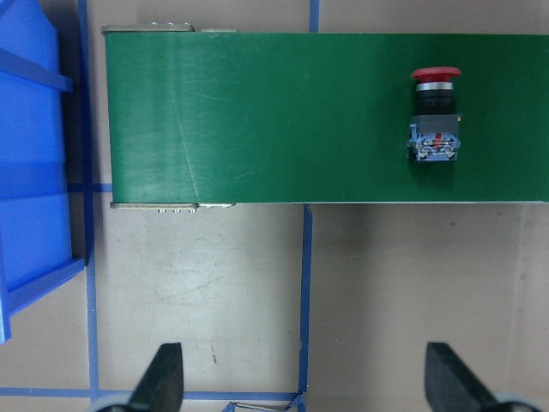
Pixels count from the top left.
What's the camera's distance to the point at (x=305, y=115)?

0.355 metres.

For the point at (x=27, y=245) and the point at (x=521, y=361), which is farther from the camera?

The point at (x=521, y=361).

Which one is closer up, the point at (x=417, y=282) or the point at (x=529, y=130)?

The point at (x=529, y=130).

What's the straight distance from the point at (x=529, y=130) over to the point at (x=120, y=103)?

0.368 metres.

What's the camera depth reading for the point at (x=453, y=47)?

0.351 metres.

